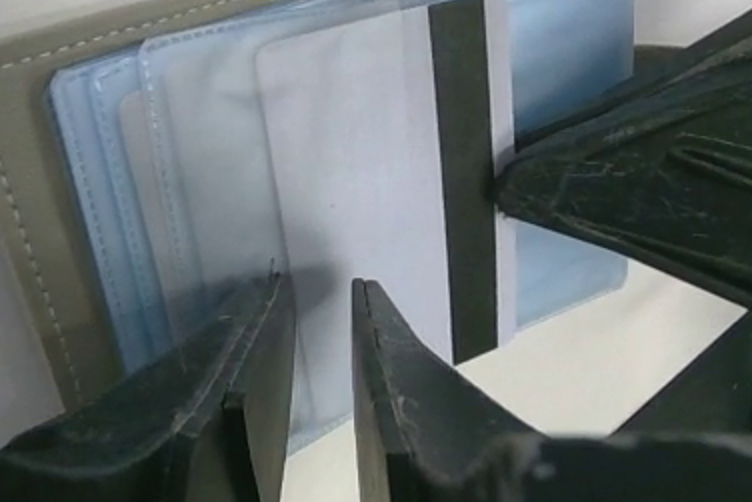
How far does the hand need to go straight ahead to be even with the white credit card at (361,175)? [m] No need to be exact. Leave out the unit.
0.02
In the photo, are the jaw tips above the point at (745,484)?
yes
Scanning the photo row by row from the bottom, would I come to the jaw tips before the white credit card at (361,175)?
yes
